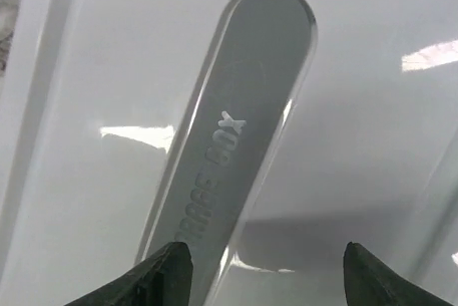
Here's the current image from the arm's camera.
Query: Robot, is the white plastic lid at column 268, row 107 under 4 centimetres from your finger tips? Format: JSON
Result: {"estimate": false}
